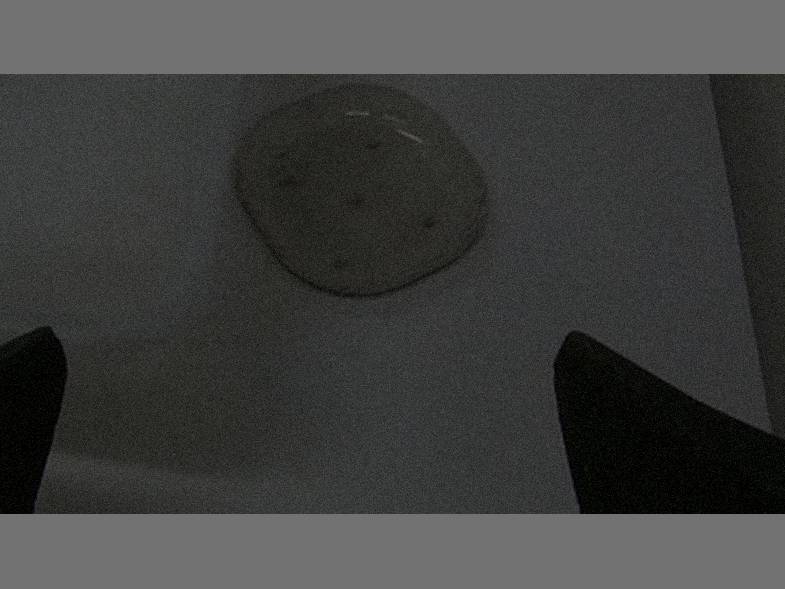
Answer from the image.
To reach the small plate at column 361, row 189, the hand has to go right.
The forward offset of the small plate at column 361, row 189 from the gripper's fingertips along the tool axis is 28 cm.
